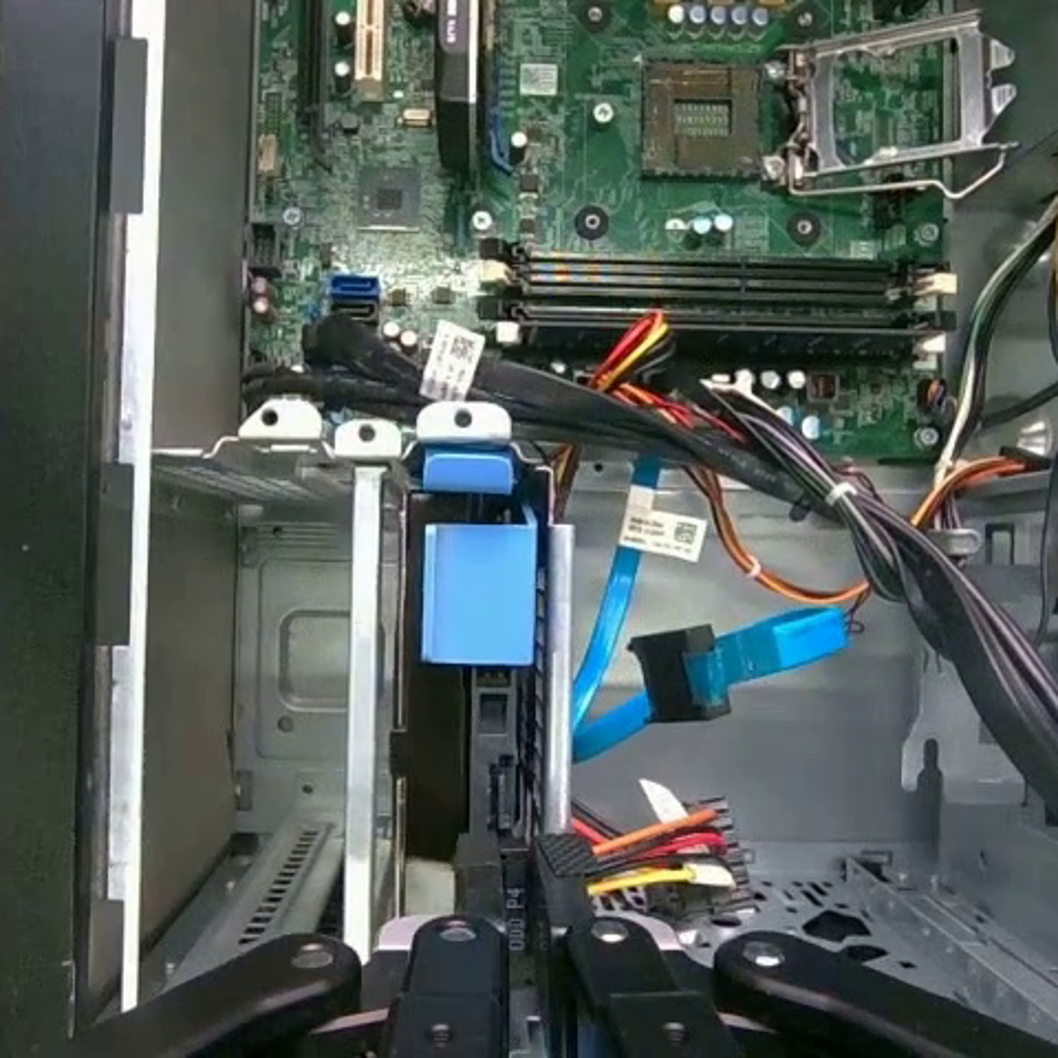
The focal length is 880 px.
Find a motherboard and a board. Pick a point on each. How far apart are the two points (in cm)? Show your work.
Motherboard: at (534, 175), depth ≈ 30.5 cm
Board: at (358, 197), depth ≈ 30.7 cm
Offset across the image ≈ 6.2 cm
Depth offset = 30.7 - 30.5 = 0.2 cm
Total distance = √(offset across the image² + depth offset²) = √(6.2² + 0.2²) = 6.2 cm
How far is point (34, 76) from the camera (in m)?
0.15
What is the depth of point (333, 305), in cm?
30.0
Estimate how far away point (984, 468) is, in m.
0.28
